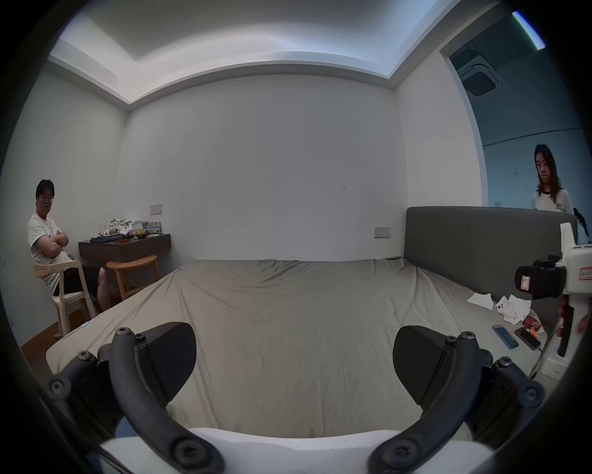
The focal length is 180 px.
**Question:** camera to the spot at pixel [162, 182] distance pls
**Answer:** 1.34 meters.

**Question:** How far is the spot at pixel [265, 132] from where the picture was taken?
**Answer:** 1.33 meters.

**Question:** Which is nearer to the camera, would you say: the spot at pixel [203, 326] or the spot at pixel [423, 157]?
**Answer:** The spot at pixel [203, 326].

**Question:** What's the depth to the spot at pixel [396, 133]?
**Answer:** 1.37 meters.

